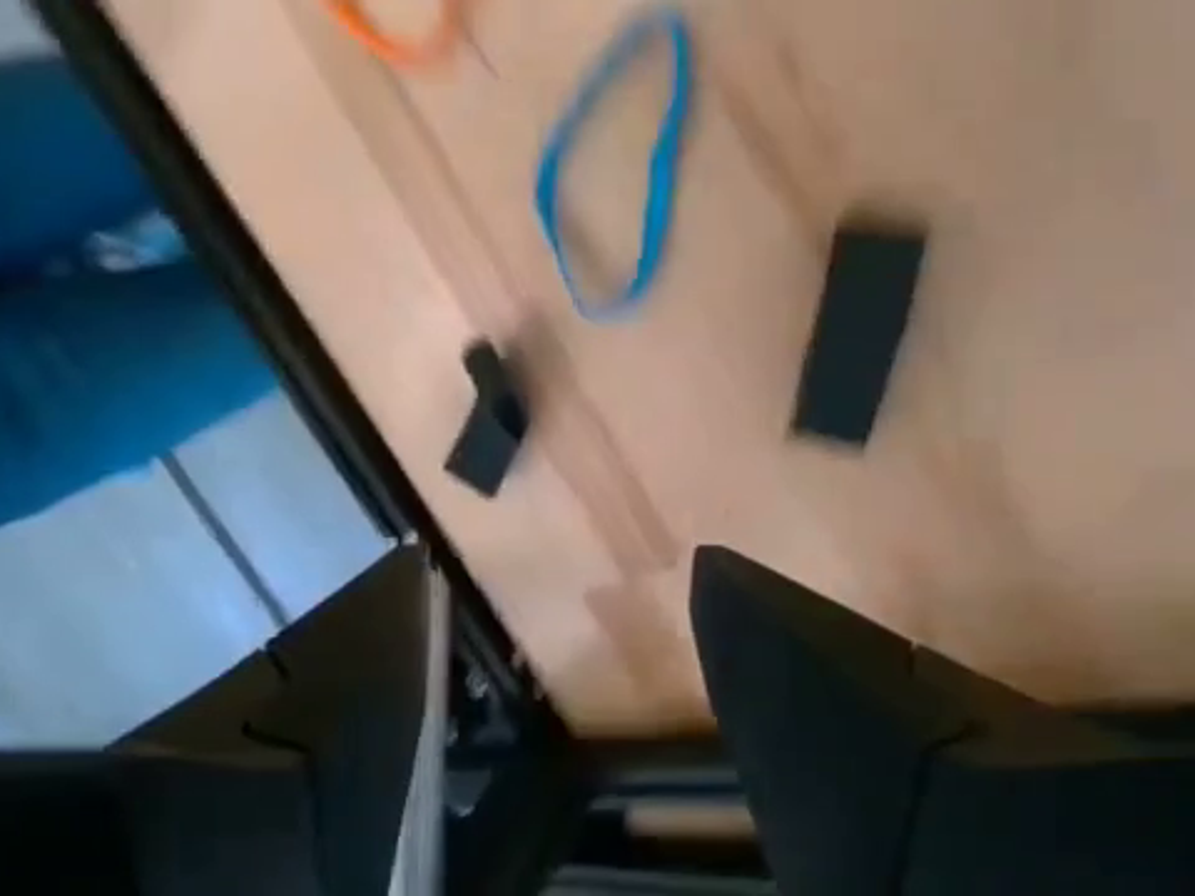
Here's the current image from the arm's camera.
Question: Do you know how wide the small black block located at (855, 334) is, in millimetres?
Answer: 19mm.

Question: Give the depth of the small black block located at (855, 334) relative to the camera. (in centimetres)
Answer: 19cm.

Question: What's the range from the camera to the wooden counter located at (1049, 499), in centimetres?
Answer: 19cm.

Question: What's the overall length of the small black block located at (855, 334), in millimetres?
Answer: 55mm.

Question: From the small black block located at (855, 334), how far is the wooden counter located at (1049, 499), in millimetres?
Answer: 60mm.

